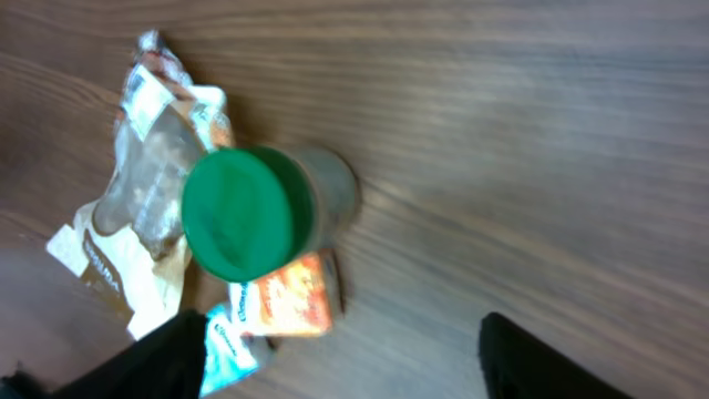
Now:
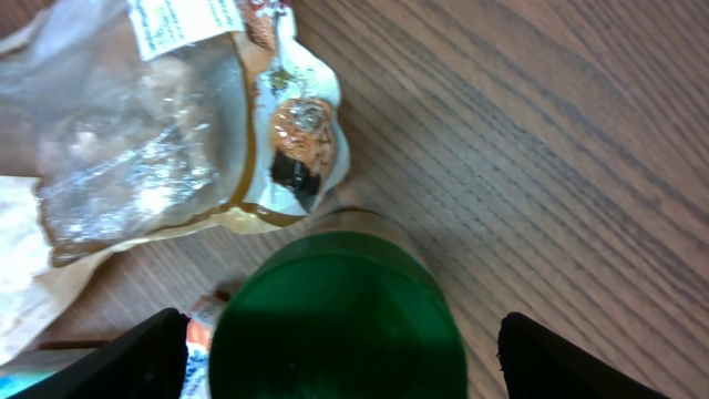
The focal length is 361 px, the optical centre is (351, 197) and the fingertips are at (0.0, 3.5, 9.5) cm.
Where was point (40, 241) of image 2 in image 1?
[144, 251]
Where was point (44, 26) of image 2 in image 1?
[117, 158]
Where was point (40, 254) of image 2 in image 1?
[148, 258]
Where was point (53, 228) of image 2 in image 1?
[146, 242]
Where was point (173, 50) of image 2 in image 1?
[150, 129]
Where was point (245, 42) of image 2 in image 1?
[177, 103]
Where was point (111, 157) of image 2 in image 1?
[150, 196]
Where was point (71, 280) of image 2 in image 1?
[174, 270]
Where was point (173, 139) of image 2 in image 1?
[172, 170]
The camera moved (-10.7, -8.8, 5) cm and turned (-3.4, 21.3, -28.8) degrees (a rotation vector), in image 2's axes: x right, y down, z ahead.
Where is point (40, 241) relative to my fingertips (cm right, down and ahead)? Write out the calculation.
In image 1: (144, 251)
Lens distortion: small
With the camera's turn undone = (144, 251) rotated by (3.4, -21.3, 28.8) degrees = (-86, 57)
Parallax in y = 57 − 241 = -184 px
Pixels from centre = 57 − 197 = -140 px
Depth = (focal length × move down − pixels from centre × move ahead) ÷ parallax = (361 × (-8.8) − (-140) × 5) ÷ (-184) = (-3176.8 − (-700)) ÷ (-184) = -2476.8 ÷ (-184) = 13.5 cm
Right of the camera ≈ -11.8 cm
Down from the camera ≈ 1.6 cm
Offset = (right, down, depth) − fingertips = (-11.8, 1.6, 13.5) − (0.0, 3.5, 9.5) = (-11.8, -1.9, 4.0) cm
Between the fingers? no
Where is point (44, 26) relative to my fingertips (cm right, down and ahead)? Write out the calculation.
In image 1: (117, 158)
Lens distortion: small
With the camera's turn undone = (117, 158) rotated by (3.4, -21.3, 28.8) degrees = (-65, -81)
Parallax in x = -65 − 44 = -109 px
Pixels from centre = -65 − 351 = -416 px
Depth = (focal length × move right − pixels from centre × move ahead) ÷ parallax = (361 × (-10.7) − (-416) × 5) ÷ (-109) = (-3862.7 − (-2080)) ÷ (-109) = -1782.7 ÷ (-109) = 16.4 cm
Right of the camera ≈ -14.1 cm
Down from the camera ≈ -7.8 cm
Offset = (right, down, depth) − fingertips = (-14.1, -7.8, 16.4) − (0.0, 3.5, 9.5) = (-14.1, -11.3, 6.9) cm
Between the fingers? no
